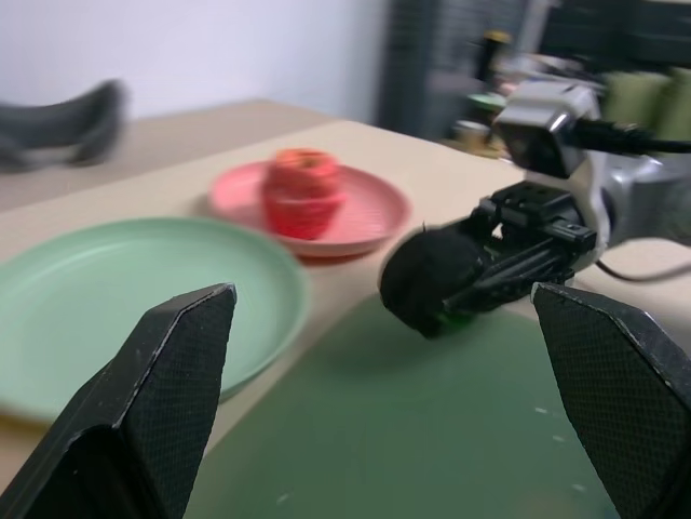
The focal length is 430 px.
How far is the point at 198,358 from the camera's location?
77 millimetres

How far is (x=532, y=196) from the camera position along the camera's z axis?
0.258 m

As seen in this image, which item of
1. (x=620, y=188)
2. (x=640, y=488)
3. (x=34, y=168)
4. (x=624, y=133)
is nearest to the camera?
(x=640, y=488)

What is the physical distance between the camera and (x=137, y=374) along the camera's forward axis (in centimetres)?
6.2

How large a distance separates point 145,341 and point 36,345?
22.2 cm

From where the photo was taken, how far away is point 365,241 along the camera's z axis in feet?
1.172

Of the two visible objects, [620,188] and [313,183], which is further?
[313,183]

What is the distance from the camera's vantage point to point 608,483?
0.243 ft

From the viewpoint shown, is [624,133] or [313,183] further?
[313,183]

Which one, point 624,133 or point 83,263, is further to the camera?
point 83,263

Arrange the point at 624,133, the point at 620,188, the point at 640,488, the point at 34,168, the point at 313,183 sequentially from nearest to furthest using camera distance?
1. the point at 640,488
2. the point at 624,133
3. the point at 620,188
4. the point at 313,183
5. the point at 34,168

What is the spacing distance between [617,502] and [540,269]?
0.580 feet

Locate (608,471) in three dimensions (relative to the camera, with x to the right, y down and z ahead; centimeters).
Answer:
(4.6, 3.7, 7.4)

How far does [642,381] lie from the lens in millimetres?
65

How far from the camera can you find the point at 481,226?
0.273m

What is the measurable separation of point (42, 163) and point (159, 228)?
23.4cm

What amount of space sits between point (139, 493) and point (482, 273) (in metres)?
0.192

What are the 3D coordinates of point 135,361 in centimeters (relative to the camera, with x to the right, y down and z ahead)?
(-3.2, 1.5, 6.4)

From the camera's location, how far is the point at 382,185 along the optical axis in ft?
1.529

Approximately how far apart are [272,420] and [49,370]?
0.121 metres

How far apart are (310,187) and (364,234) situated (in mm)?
81

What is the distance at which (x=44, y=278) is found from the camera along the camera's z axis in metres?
0.279

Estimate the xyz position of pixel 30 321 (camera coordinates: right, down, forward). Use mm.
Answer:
(-187, 36, 252)
